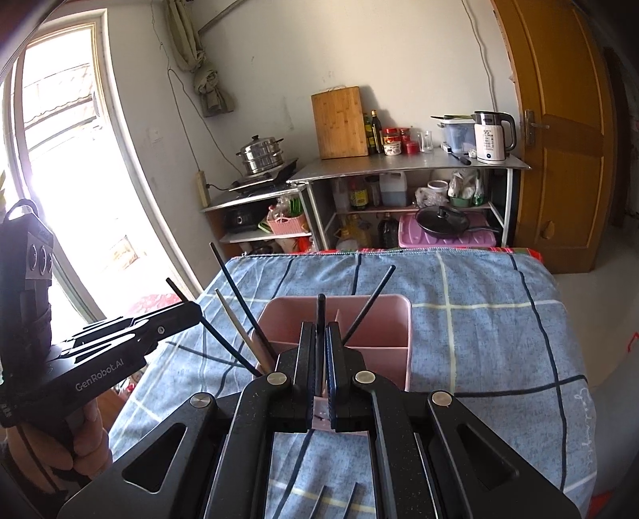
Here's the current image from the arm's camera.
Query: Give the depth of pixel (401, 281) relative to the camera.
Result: Roughly 43.0 cm.
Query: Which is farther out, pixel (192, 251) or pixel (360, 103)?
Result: Pixel (192, 251).
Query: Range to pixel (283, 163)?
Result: Roughly 136.9 cm.
